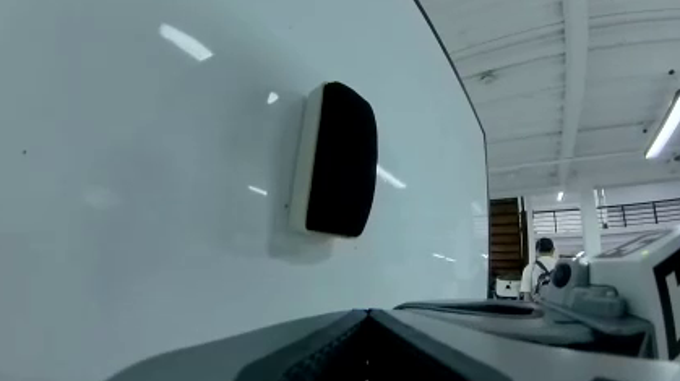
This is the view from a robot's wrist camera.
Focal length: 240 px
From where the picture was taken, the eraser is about 16.8 cm away.
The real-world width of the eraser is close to 6.1 cm.
